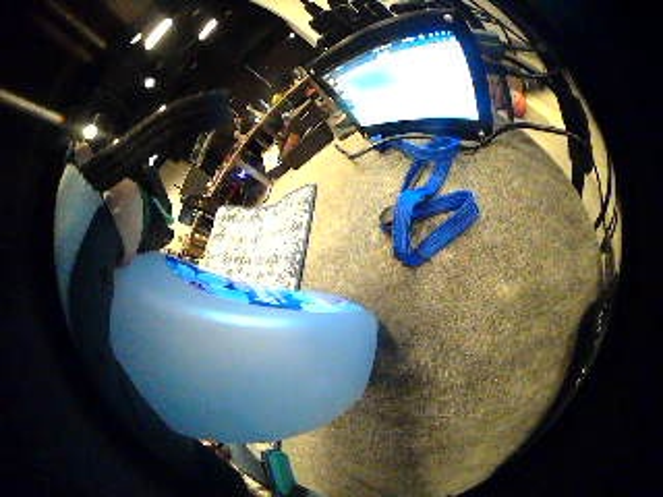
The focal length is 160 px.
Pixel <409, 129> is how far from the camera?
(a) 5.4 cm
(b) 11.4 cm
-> b
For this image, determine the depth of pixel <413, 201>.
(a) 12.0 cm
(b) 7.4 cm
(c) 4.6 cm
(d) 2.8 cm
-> b
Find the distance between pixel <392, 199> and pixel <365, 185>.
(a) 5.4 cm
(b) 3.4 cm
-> b
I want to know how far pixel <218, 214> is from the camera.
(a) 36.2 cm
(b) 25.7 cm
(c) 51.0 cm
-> b
